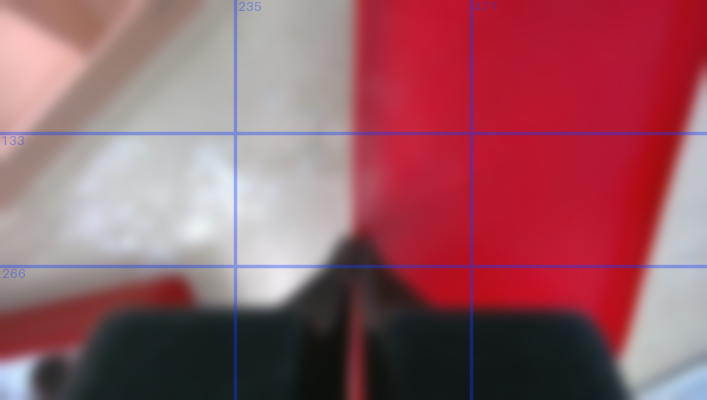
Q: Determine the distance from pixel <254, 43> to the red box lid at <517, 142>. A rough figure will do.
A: around 15 centimeters
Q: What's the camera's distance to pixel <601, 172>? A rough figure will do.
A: around 20 centimeters
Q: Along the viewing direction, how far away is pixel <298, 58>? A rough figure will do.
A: around 21 centimeters
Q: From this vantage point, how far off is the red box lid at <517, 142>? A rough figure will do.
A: around 19 centimeters
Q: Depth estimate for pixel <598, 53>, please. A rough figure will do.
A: around 19 centimeters
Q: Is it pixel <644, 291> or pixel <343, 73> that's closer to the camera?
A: pixel <343, 73>
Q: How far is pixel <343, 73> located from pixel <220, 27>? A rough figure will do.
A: around 7 centimeters
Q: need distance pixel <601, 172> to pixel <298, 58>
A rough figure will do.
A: around 18 centimeters
